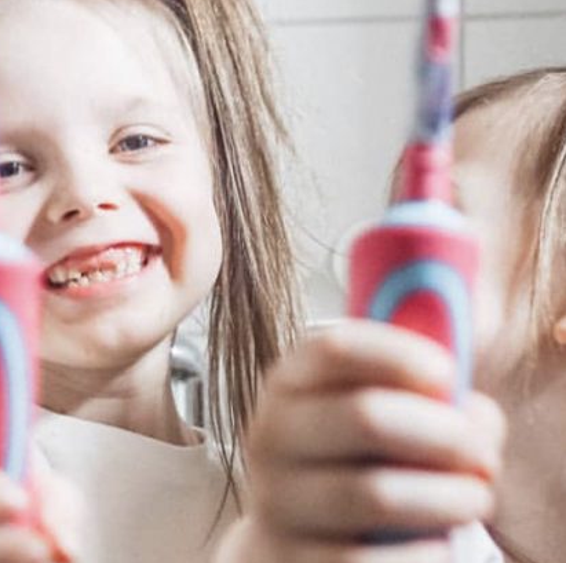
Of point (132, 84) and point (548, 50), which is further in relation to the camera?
point (548, 50)

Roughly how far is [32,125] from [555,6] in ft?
2.12

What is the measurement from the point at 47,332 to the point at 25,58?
66 millimetres

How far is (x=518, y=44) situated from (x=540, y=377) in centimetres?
54

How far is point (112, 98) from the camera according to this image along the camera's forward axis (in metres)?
0.39

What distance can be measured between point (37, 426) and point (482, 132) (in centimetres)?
16

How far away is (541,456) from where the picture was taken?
1.53 ft

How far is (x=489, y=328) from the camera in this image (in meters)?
0.40

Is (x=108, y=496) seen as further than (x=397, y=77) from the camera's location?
No

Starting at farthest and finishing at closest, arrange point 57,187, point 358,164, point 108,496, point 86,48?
point 358,164 → point 108,496 → point 86,48 → point 57,187

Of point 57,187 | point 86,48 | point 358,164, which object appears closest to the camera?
point 57,187

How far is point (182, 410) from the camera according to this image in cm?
82

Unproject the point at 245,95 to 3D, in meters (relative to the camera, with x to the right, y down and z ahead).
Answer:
(-0.01, -0.05, 0.49)

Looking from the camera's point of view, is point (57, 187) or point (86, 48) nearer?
point (57, 187)

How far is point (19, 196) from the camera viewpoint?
1.07 feet

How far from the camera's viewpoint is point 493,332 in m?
0.40

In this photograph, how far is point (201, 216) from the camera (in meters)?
0.40

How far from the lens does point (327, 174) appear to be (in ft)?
3.08

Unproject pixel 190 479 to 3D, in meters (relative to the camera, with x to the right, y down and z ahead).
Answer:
(-0.03, 0.06, 0.49)

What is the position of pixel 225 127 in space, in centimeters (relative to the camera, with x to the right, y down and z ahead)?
(-2, -4, 46)

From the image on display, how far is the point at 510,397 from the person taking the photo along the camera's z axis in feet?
1.46

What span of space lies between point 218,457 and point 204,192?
0.12 meters

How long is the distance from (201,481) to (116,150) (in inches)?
5.7
